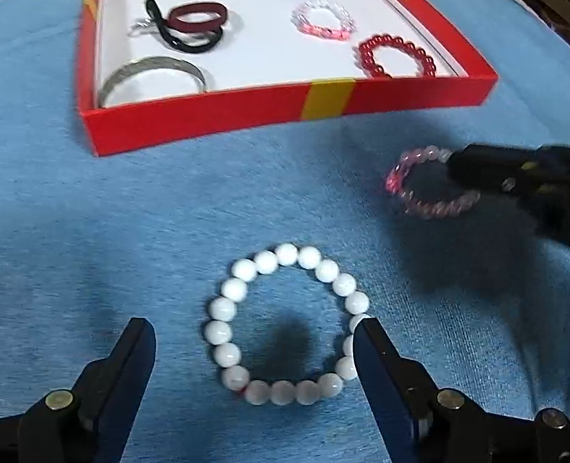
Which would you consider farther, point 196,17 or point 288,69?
point 196,17

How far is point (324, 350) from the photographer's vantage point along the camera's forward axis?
146 millimetres

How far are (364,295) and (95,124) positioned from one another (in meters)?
0.143

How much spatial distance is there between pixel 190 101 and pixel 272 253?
81 millimetres

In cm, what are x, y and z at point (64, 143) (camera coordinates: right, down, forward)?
(-11.9, -4.8, 17.7)

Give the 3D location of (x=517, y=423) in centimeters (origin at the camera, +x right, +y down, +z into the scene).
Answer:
(5.8, 4.7, 7.2)

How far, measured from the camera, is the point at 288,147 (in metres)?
0.195

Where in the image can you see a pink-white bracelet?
(323, 21)

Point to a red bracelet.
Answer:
(394, 56)

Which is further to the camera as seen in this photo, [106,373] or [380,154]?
[380,154]

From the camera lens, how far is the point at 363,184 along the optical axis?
0.189 m

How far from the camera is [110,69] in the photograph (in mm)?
208

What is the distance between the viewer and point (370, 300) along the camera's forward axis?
15.8 centimetres

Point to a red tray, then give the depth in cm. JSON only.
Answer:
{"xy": [202, 118], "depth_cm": 18.0}

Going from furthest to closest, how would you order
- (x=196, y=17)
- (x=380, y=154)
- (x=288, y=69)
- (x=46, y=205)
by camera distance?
(x=196, y=17)
(x=288, y=69)
(x=380, y=154)
(x=46, y=205)

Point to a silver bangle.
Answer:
(152, 81)

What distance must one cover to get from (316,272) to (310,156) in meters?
0.066

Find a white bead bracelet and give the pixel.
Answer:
(283, 322)

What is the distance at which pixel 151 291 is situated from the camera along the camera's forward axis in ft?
0.479

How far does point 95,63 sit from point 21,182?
9.5 cm

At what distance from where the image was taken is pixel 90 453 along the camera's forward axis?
0.196 ft

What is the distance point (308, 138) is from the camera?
0.655 feet
